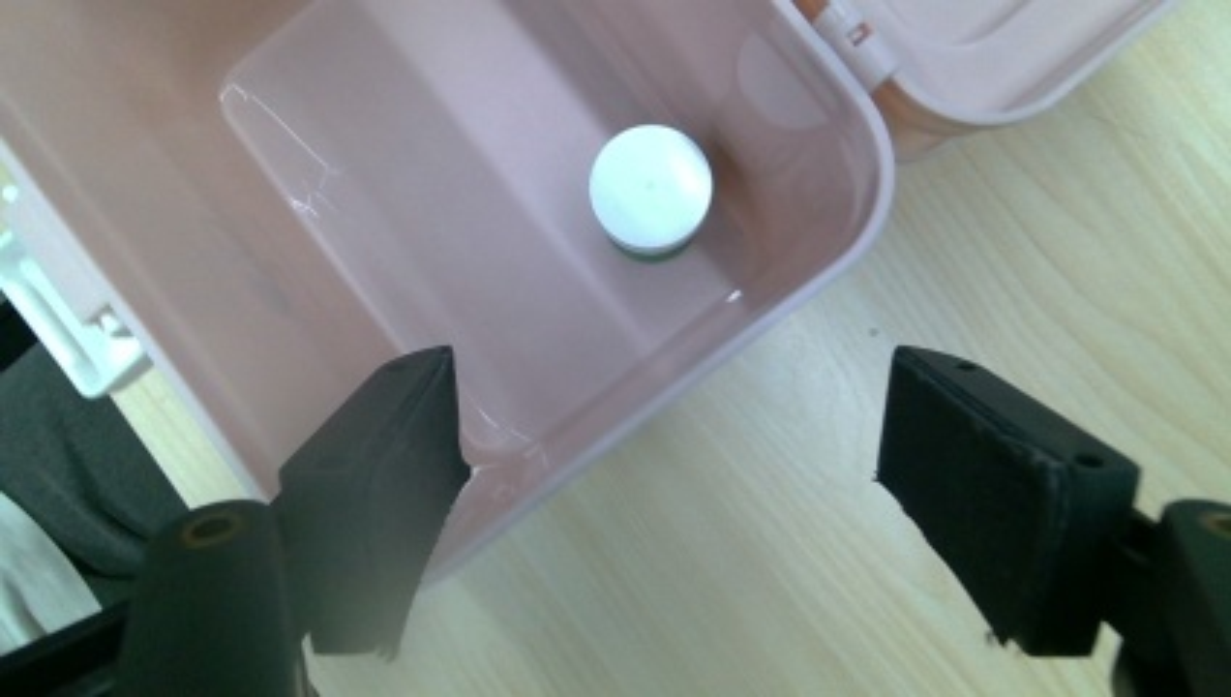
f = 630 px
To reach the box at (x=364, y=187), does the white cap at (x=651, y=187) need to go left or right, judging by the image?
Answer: Left
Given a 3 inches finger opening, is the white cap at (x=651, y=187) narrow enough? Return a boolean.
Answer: True
